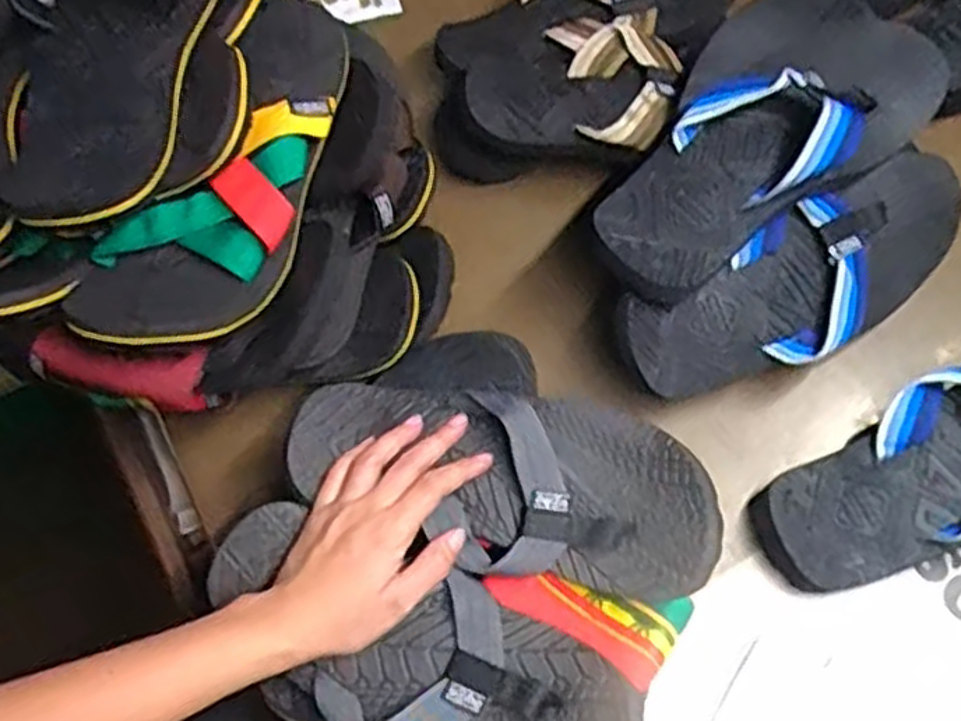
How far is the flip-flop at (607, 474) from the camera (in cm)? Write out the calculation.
Endpoints: (299, 406), (721, 535)
Actual size ≈ 26.2 cm
Size in pixels = √((721 - 299)² + (535 - 406)²) = 441 px
Focal length ≈ 910 px
Distance from the camera = focal length · actual size / size in pixels = 910 · 26.2 / 441 = 54.1 cm
